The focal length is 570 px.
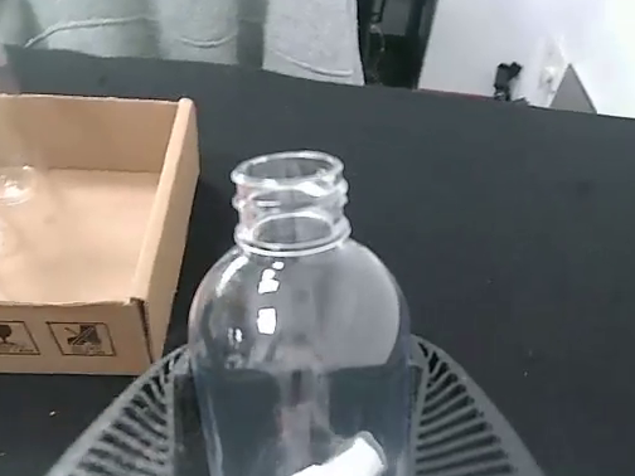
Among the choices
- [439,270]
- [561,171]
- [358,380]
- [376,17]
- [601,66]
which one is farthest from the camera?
[376,17]

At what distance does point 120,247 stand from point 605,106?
79.3 centimetres

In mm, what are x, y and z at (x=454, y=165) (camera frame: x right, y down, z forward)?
(87, -46, 366)

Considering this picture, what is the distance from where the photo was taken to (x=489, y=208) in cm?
33.7

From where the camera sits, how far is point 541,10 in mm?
1156

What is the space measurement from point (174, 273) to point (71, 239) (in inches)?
2.79

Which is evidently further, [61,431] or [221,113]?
[221,113]

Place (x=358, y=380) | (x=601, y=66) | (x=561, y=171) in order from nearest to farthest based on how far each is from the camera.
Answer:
(x=358, y=380), (x=561, y=171), (x=601, y=66)

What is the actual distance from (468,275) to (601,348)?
70mm

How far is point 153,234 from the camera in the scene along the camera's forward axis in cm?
23.5

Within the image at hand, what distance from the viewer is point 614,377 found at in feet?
0.850

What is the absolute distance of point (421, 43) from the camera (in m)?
1.269

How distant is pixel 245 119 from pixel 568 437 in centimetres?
27.4

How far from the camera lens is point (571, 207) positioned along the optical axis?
34.2 centimetres

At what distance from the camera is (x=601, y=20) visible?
919 millimetres

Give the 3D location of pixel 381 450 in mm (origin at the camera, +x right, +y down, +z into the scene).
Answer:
(15, 49, 130)

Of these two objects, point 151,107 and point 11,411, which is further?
point 151,107

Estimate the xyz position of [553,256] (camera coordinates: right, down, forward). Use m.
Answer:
(0.127, 0.010, 0.312)

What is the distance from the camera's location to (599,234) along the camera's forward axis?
1.070 feet

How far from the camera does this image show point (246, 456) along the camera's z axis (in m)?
0.130

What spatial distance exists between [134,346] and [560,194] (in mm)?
261

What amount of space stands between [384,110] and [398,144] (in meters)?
0.041

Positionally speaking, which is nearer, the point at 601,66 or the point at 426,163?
the point at 426,163
